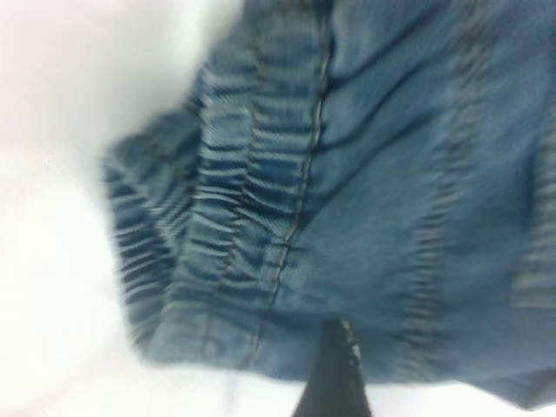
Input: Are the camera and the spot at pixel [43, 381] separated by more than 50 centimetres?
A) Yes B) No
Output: B) No
